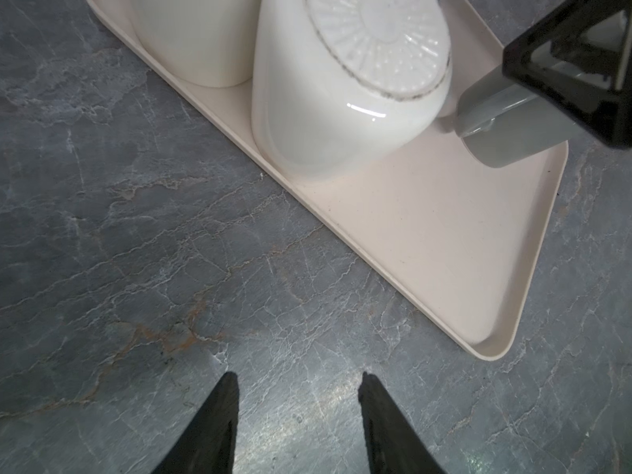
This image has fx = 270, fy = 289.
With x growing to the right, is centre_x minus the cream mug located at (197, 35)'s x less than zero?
no

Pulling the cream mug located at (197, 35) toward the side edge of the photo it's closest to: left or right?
left

